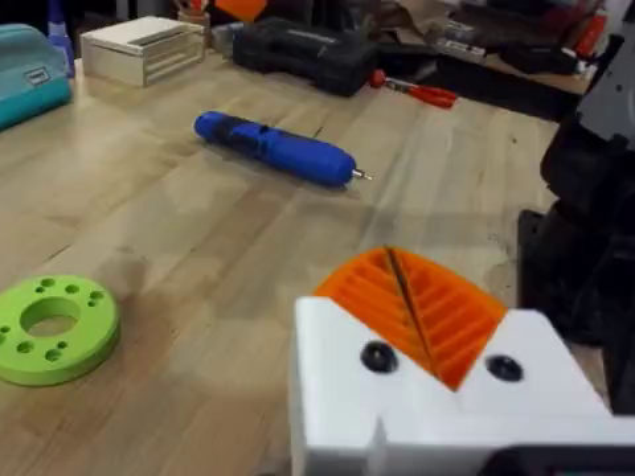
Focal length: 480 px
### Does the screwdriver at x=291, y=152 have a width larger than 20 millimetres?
yes

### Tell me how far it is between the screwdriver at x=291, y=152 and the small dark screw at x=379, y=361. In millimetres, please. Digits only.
464

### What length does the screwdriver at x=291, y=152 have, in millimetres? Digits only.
228

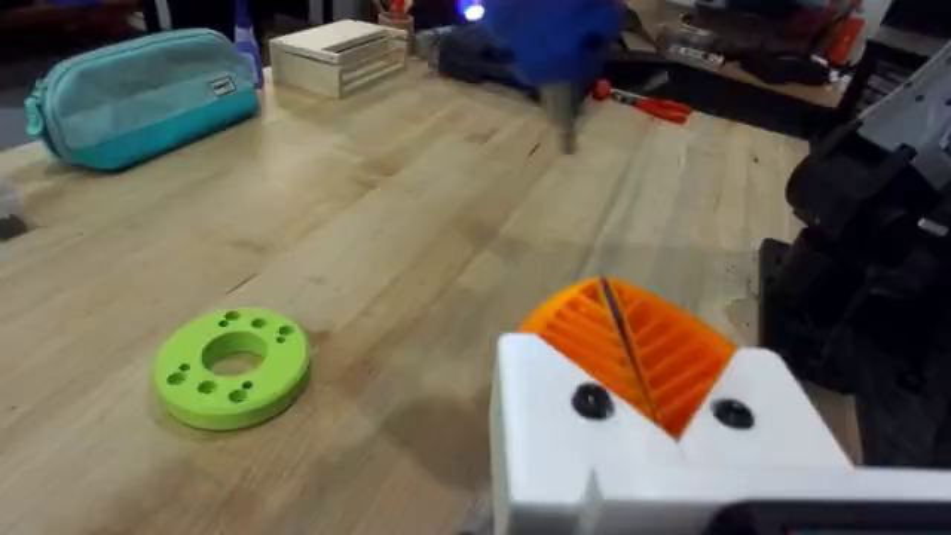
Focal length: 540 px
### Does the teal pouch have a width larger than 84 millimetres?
yes

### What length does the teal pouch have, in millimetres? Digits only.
247

